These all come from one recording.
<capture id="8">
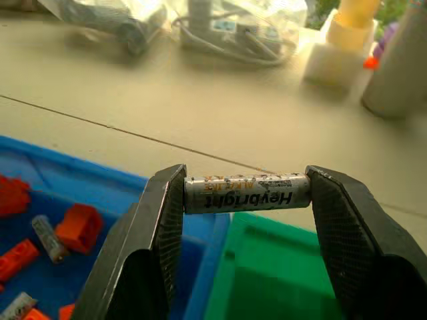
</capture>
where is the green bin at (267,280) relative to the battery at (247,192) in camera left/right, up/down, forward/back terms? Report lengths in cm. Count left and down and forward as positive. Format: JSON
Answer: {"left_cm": -2.7, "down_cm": 7.3, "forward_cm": 9.0}
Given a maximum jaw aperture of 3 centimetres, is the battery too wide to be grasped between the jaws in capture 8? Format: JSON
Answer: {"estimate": false}
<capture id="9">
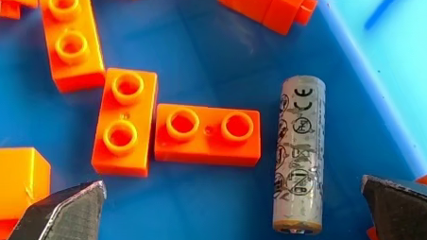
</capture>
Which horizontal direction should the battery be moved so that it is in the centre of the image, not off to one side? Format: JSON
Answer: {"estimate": "left"}
